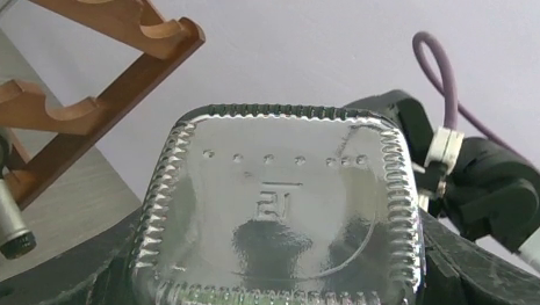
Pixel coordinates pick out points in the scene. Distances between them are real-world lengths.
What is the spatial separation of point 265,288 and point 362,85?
0.68 meters

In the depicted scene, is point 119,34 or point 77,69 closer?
point 119,34

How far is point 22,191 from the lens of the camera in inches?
20.22

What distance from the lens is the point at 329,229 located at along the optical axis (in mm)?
91

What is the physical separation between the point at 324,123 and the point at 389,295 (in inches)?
1.54

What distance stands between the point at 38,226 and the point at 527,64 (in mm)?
667

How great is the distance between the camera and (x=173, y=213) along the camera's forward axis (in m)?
0.10

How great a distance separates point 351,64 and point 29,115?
1.529 ft

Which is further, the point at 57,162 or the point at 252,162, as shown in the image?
the point at 57,162

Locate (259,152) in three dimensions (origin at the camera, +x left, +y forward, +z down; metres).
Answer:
(0.002, 0.103, 0.000)

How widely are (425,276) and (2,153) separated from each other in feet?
1.56

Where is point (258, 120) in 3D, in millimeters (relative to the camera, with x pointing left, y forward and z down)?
(2, 108, -7)

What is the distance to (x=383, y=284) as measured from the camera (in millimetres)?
83

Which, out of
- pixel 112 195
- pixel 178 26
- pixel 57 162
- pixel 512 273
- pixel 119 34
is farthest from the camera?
pixel 112 195

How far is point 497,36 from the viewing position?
705 millimetres

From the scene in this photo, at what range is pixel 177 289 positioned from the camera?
8.5 centimetres

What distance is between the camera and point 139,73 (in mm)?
486

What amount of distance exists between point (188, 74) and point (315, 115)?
0.69 metres

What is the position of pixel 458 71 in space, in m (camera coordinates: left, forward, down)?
(-0.274, 0.716, -0.118)

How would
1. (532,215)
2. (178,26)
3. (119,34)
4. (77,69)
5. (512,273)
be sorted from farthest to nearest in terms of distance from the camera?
(77,69)
(178,26)
(119,34)
(532,215)
(512,273)

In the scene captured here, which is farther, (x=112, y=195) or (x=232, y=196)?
(x=112, y=195)

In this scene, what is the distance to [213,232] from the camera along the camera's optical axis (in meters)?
0.09

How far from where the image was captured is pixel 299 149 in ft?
0.34
